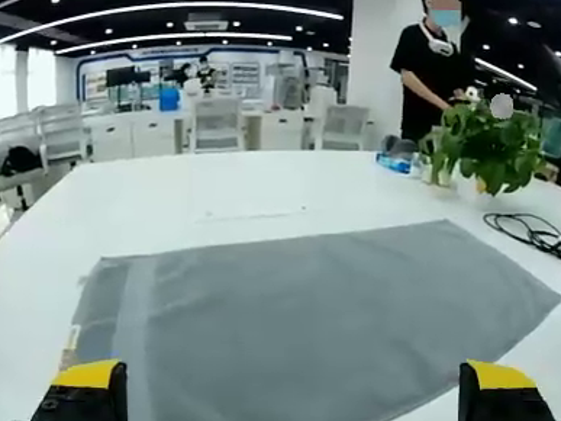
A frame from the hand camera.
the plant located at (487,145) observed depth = 665 mm.
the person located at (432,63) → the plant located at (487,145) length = 1083 mm.
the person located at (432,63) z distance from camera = 1454 mm.
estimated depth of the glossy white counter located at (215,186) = 779 mm.
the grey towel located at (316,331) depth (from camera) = 327 mm.
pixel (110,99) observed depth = 4987 mm.
